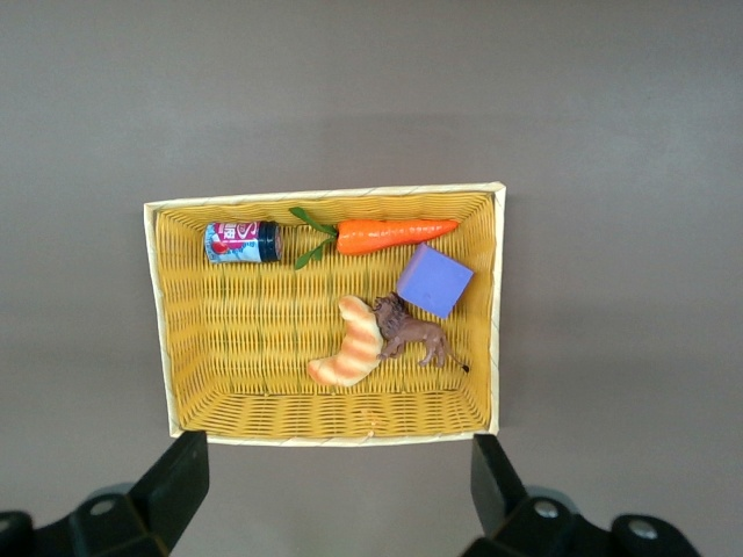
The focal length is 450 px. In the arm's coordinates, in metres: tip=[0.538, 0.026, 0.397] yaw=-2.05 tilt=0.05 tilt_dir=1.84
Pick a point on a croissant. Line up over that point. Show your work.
Croissant: at (354, 362)
Going straight down, the gripper lands at: (372, 281)
Error right in the image ~ -0.022 m
Error up in the image ~ -0.092 m
Image right, in the arm's axes = (cos(yaw), sin(yaw)) = (cos(-2.05), sin(-2.05)) = (-0.461, -0.887)
Image up, in the arm's axes = (-sin(yaw), cos(yaw)) = (0.887, -0.461)
Move = error right * image right + error up * image up = -0.022 * (-0.461, -0.887) + (-0.092) * (0.887, -0.461) = (-0.071, 0.062) m
New position = tip + move = (0.538, 0.026) + (-0.071, 0.062) = (0.467, 0.088) m
Distance to move = sqrt((-0.071)**2 + 0.062**2) = 0.094 m
Lined up to begin with (within 0.02 m)? 0.094 >= 0.02, so no
